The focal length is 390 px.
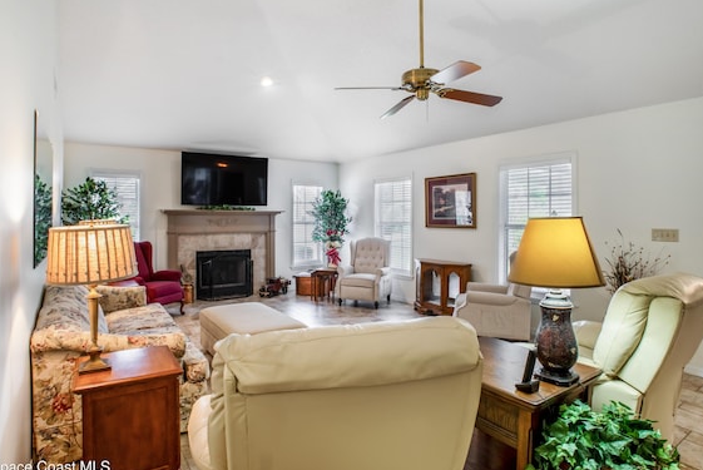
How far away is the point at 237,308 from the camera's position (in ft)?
13.4

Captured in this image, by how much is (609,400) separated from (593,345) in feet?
3.02

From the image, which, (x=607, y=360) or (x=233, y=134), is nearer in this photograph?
(x=607, y=360)

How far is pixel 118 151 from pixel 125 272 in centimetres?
506

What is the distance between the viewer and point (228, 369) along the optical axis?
1058mm

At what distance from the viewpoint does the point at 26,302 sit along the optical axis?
6.66ft

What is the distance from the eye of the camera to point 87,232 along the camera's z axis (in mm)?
1664

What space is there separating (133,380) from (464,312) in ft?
11.5

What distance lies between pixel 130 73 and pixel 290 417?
15.4 feet

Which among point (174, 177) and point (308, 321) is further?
point (174, 177)

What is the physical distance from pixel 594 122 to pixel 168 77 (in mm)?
4849

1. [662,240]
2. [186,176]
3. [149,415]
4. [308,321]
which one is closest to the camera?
[149,415]

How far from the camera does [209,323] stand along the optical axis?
3855 millimetres

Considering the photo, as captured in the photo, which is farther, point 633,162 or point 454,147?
point 454,147

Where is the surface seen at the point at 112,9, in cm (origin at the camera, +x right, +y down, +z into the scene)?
(-223, -210, 354)

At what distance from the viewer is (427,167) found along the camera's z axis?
19.9 feet

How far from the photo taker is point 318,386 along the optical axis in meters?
1.09

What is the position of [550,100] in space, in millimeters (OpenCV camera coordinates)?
(2135, -1444, 4243)

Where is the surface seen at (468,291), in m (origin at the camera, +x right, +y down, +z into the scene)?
(1.34, 0.65, 4.61)

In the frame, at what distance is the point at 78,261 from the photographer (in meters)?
1.63

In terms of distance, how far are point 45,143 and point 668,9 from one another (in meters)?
4.63

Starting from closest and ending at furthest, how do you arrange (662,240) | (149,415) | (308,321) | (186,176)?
(149,415) → (662,240) → (308,321) → (186,176)

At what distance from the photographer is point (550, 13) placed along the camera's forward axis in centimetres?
323
